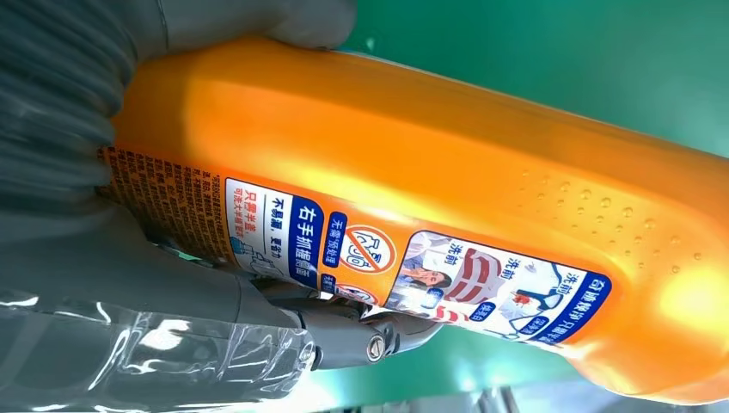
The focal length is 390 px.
i need the depth for pixel (253, 92)
=> I'd say 8.7 cm.
